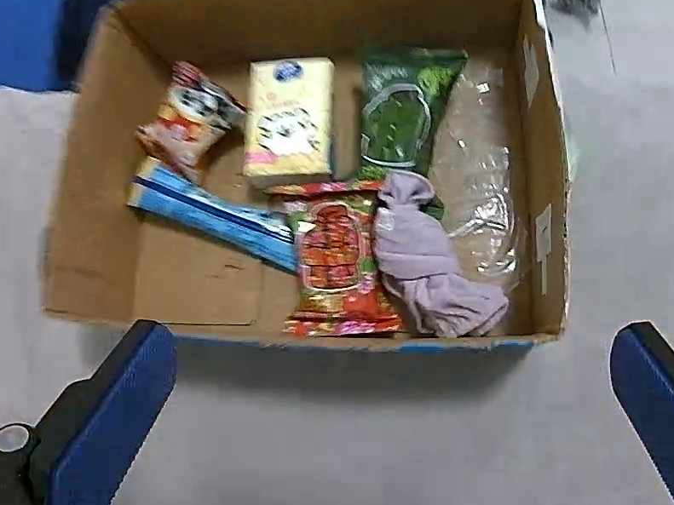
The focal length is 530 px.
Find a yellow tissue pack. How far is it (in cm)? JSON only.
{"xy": [290, 117], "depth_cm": 39.0}
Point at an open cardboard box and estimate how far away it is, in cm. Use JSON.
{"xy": [545, 143], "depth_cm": 33.1}
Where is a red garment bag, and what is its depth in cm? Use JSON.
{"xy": [341, 266], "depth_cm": 35.9}
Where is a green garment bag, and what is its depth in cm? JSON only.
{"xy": [405, 117], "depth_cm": 37.1}
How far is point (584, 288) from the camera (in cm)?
36.6
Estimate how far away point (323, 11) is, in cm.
40.3
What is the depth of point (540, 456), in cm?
32.1
